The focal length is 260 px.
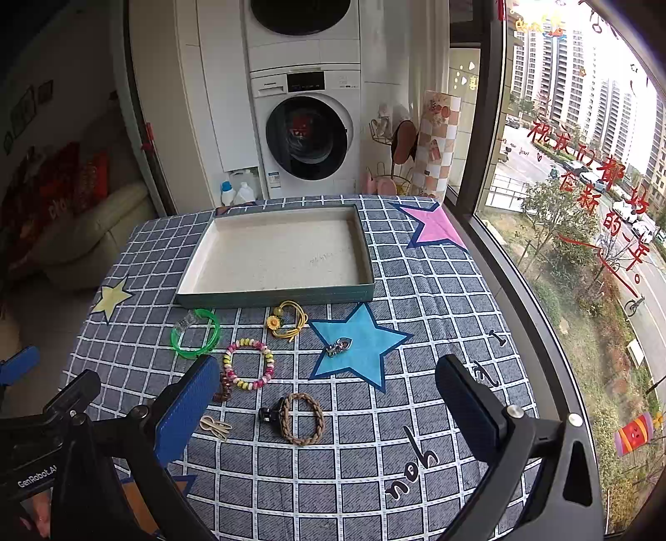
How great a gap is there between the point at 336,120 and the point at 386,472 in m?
1.289

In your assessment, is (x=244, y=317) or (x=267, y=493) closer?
(x=267, y=493)

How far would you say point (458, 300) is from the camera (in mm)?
347

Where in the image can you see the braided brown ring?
[302, 418]

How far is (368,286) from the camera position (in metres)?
0.331

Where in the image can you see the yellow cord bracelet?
(287,320)

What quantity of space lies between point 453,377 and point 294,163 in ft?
4.864

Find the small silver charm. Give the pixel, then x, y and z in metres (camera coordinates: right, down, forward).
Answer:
(339, 346), at (0.016, 0.076, 0.305)

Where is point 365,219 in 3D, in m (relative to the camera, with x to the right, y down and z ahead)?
(0.079, -0.129, 0.494)

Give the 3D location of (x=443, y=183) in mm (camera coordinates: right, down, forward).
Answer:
(540, -465, 1029)

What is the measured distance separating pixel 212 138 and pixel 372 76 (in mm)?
995

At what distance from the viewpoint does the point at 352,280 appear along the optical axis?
1.244ft

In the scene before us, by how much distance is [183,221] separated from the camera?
0.537 m

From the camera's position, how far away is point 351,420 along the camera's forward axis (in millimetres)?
246

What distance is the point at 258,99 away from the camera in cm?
108.9

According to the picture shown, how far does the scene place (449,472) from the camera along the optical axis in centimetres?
19.2

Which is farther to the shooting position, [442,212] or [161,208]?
[161,208]

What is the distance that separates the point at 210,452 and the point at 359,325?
0.243 metres

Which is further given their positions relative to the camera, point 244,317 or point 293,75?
point 293,75

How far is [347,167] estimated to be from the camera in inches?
56.93
